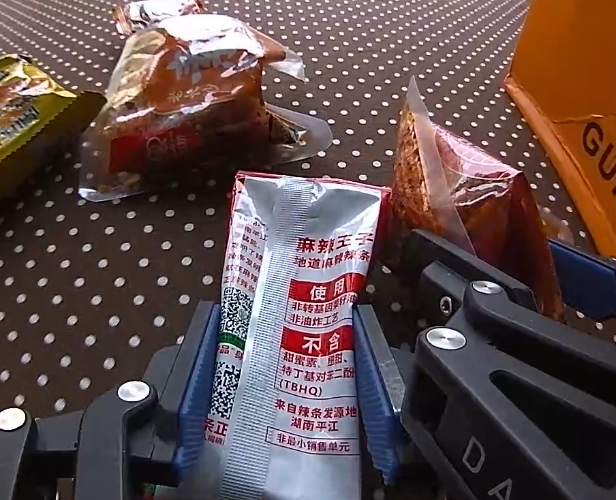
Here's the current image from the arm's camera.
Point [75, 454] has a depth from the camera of 6 cm.
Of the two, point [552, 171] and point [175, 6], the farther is point [175, 6].
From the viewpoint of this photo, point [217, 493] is 9 cm away.
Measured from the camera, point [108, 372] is 12 cm away.
